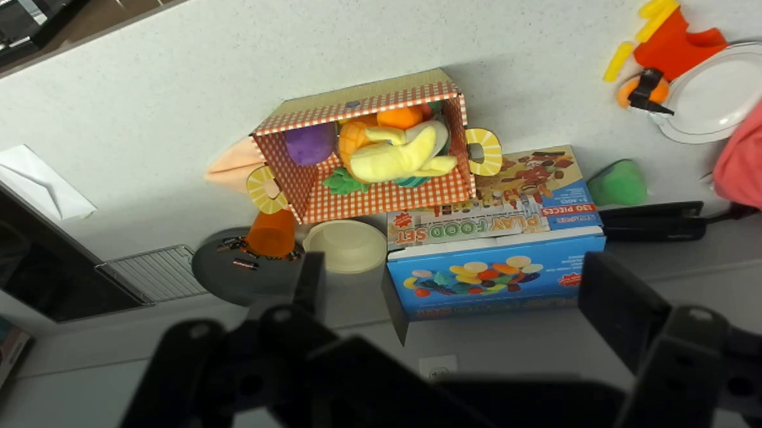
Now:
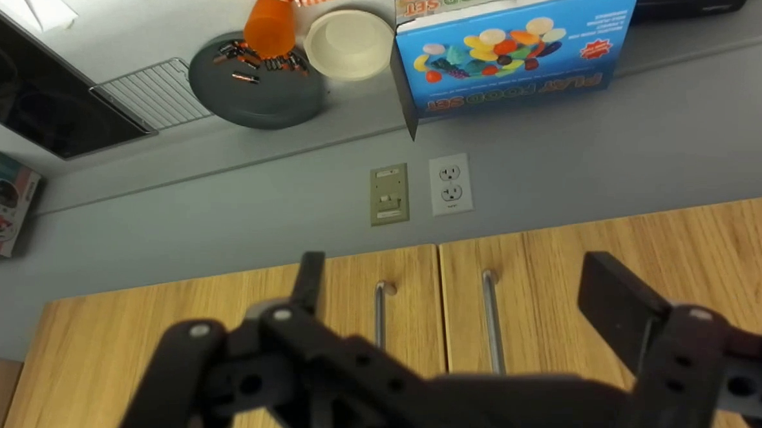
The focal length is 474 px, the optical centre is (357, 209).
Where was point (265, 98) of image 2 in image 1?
[263, 282]
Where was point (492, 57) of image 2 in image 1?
[477, 281]
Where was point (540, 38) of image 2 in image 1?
[520, 269]
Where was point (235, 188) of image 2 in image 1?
hidden
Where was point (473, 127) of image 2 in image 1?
[462, 327]
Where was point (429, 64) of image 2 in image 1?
[418, 283]
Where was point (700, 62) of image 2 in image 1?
[672, 283]
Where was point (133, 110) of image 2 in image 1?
[134, 284]
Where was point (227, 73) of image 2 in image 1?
[229, 260]
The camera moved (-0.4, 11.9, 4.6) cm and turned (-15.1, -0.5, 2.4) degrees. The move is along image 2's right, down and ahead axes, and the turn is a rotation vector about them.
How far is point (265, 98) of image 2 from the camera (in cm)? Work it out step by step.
Match in image 1: (263, 282)
Lens distortion: small
Without the rotation = (263, 282) rotated by (15.1, 0.5, -2.4) degrees = (268, 160)
Shift in y = 160 - 98 = 62 px
Pixels from centre = 160 - 209 = -49 px
Depth = (focal length · move down - pixels from centre · move ahead) / shift = (474 · 11.9 - (-49) · 4.6) / 62 = (5640.6 - (-225.4)) / 62 = 5866 / 62 = 94.6 cm
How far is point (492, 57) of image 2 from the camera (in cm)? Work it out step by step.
Match in image 1: (477, 281)
Lens distortion: small
Without the rotation = (477, 281) rotated by (15.1, 0.5, -2.4) degrees = (481, 150)
Shift in y = 150 - 57 = 93 px
Pixels from centre = 150 - 209 = -59 px
Depth = (focal length · move down - pixels from centre · move ahead) / shift = (474 · 11.9 - (-59) · 4.6) / 93 = (5640.6 - (-271.4)) / 93 = 5912 / 93 = 63.6 cm
